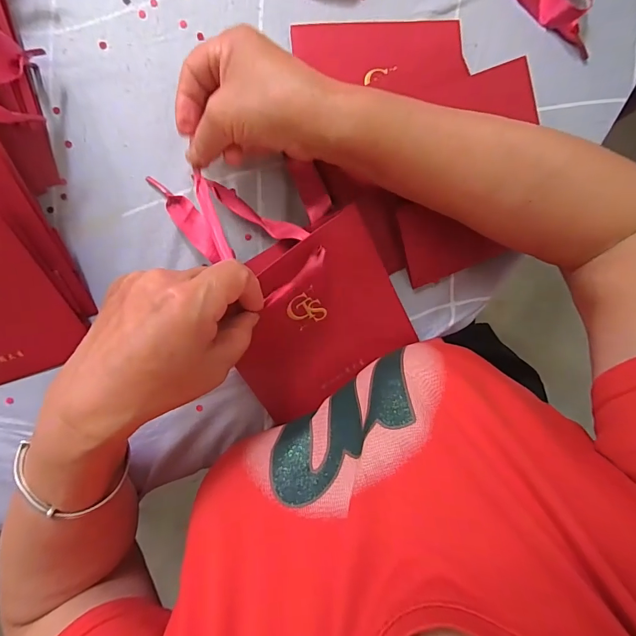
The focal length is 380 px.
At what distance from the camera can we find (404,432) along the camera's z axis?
0.758 ft

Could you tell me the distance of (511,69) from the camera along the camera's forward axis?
0.298 m

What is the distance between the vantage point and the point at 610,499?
0.172m

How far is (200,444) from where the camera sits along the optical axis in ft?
1.049

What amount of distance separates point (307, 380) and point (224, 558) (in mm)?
134

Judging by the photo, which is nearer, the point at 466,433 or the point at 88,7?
the point at 466,433

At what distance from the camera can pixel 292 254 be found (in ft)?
0.862

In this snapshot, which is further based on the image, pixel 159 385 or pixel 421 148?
pixel 421 148

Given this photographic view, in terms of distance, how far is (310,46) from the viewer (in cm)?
30.7

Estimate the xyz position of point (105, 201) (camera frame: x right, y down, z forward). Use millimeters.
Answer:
(-168, -92, 303)

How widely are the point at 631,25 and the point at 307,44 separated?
0.941 ft

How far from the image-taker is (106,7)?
29.7 cm

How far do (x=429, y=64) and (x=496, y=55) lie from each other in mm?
64

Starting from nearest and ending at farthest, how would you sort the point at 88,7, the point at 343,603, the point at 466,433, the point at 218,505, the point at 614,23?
the point at 343,603, the point at 466,433, the point at 218,505, the point at 88,7, the point at 614,23

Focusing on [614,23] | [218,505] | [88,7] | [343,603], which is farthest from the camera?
[614,23]

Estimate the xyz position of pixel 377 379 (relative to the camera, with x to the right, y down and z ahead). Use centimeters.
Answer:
(4.2, 4.3, 26.8)

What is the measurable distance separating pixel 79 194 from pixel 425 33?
308 mm

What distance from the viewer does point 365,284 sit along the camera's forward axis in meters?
0.296

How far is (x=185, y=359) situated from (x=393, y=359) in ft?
0.485

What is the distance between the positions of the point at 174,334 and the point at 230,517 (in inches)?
5.18

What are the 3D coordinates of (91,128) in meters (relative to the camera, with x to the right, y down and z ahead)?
(-0.176, -0.147, 0.298)

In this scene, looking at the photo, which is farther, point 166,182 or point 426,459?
point 166,182

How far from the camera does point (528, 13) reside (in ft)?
1.081
